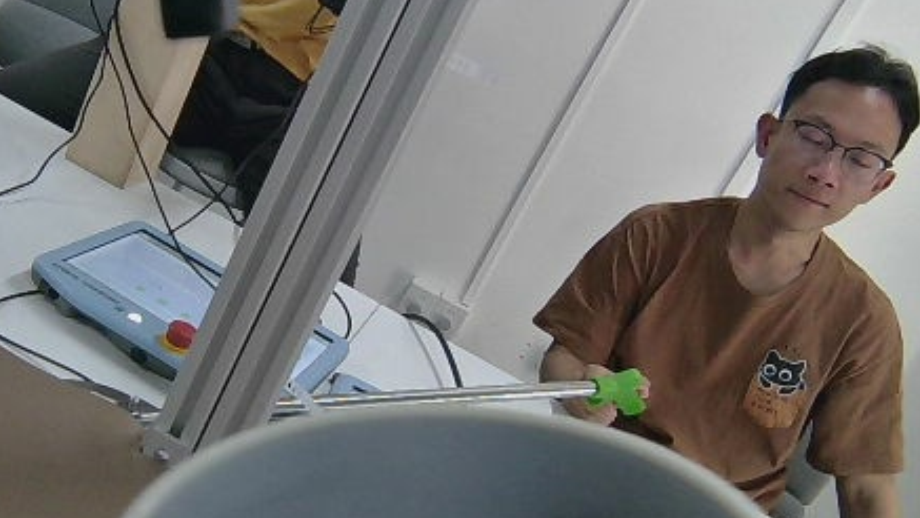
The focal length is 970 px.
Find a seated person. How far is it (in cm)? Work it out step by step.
Position in the image: (735, 346)
Edges: (551, 299), (896, 315)
Span in pixels = sqrt((896 - 551)^2 + (315 - 299)^2) = 345 px
Physical span: about 51.8 cm
Distance = focal length * physical span / span in pixels = 970 * 51.8 / 345 = 145.6 cm
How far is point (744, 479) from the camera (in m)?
1.546
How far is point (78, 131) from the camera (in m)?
1.284
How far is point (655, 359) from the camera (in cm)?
153.7
